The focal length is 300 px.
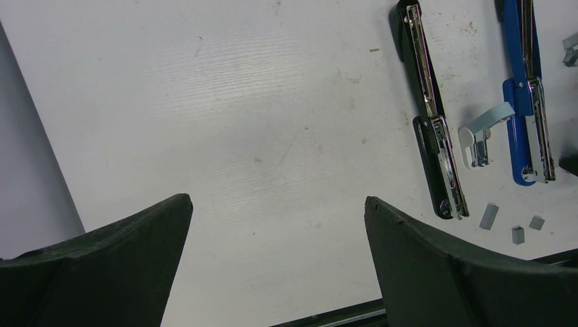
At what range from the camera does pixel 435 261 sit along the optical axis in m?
0.077

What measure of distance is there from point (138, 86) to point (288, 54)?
0.579 ft

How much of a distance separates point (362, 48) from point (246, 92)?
14.8 cm

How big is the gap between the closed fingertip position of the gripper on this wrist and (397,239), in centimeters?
6.4

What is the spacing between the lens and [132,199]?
362 mm

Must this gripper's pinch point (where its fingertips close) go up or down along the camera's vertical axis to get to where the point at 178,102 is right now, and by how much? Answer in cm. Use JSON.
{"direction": "up", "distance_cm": 9.2}

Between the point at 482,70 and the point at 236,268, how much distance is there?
41.3 cm

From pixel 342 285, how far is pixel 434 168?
0.679 feet

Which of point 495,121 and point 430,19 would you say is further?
point 430,19

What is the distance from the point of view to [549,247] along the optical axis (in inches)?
17.69

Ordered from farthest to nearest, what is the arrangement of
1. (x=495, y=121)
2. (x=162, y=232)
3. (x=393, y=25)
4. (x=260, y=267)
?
1. (x=260, y=267)
2. (x=393, y=25)
3. (x=495, y=121)
4. (x=162, y=232)

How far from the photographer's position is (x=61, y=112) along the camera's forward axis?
0.331 metres

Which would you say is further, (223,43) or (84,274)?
(223,43)

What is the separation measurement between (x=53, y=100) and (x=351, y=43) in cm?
34.7

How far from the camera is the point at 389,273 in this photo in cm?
11.3

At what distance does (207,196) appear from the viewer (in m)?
0.372

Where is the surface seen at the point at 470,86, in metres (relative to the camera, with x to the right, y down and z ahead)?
(0.237, -0.104, 0.378)

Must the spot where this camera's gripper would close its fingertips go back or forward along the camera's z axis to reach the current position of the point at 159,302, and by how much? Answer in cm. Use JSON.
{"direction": "back", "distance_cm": 3.6}

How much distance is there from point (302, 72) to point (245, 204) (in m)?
0.177

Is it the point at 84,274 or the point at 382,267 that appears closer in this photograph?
the point at 84,274

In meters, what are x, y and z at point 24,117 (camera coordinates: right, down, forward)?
(-0.295, -0.056, 0.327)

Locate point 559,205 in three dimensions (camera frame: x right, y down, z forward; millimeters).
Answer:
(406, 57, 434)

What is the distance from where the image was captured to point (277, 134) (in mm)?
364

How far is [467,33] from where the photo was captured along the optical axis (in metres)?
0.362

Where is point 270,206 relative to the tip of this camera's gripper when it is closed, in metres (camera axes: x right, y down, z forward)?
(-0.016, 0.035, 0.235)

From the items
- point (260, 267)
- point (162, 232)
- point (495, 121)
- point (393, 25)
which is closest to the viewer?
point (162, 232)

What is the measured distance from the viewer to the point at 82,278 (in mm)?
71
